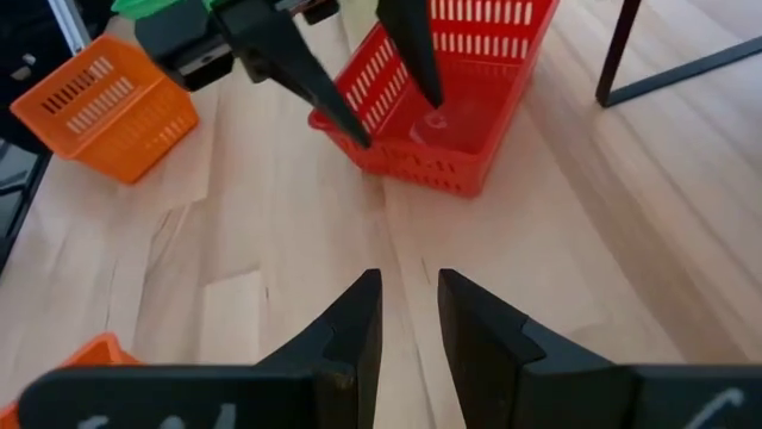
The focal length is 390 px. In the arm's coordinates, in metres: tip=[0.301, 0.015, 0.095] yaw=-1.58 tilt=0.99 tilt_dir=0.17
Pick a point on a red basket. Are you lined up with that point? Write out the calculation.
Red basket: pixel (464, 125)
Where the gripper would land if it went straight down: (456, 372)
Gap right in the image ~ 0.024 m
Gap up in the image ~ 0.165 m
Image right, in the arm's axes = (cos(yaw), sin(yaw)) = (cos(-1.58), sin(-1.58)) = (-0.009, -1.000)
Image up, in the arm's axes = (-sin(yaw), cos(yaw)) = (1.000, -0.009)
Move = gap right * image right + gap up * image up = 0.024 * (-0.009, -1.000) + 0.165 * (1.000, -0.009) = (0.165, -0.025) m
New position = tip + move = (0.301, 0.015) + (0.165, -0.025) = (0.466, -0.010) m
Distance to move = sqrt(0.165**2 + (-0.025)**2) = 0.167 m
Lined up (within 0.02 m)? 0.167 >= 0.02, so no
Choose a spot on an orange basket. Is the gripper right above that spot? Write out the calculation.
Orange basket: pixel (136, 114)
Where the gripper would land if it went straight down: (456, 372)
Gap right in the image ~ -0.229 m
Gap up in the image ~ 0.197 m
Image right, in the arm's axes = (cos(yaw), sin(yaw)) = (cos(-1.58), sin(-1.58)) = (-0.009, -1.000)
Image up, in the arm's axes = (-sin(yaw), cos(yaw)) = (1.000, -0.009)
Move = gap right * image right + gap up * image up = -0.229 * (-0.009, -1.000) + 0.197 * (1.000, -0.009) = (0.199, 0.227) m
New position = tip + move = (0.301, 0.015) + (0.199, 0.227) = (0.500, 0.242) m
Distance to move = sqrt(0.199**2 + 0.227**2) = 0.302 m
Lined up (within 0.02 m)? 0.302 >= 0.02, so no
